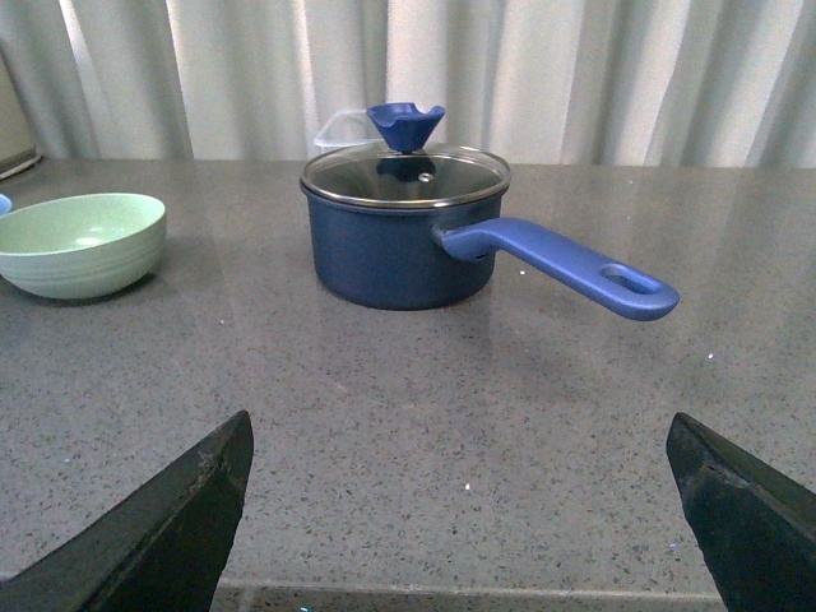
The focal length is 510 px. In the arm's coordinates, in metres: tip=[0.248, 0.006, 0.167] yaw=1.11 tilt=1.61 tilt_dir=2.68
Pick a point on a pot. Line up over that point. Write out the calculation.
Pot: at (395, 242)
Where the gripper would land: below the picture
Error right in the picture ≈ -0.019 m
Error up in the picture ≈ 0.264 m
Picture right, in the arm's axes = (cos(yaw), sin(yaw)) = (cos(1.11), sin(1.11)) = (0.445, 0.896)
Picture up, in the arm's axes = (-sin(yaw), cos(yaw)) = (-0.896, 0.445)
Move = error right × picture right + error up × picture up = -0.019 × (0.445, 0.896) + 0.264 × (-0.896, 0.445) = (-0.245, 0.100) m
Target = tip + move = (0.248, 0.006) + (-0.245, 0.100) = (0.003, 0.106) m
Length of the move = √((-0.245)² + 0.100²) = 0.265 m
Lined up to begin with (within 0.02 m)? 0.265 ≥ 0.02, so no
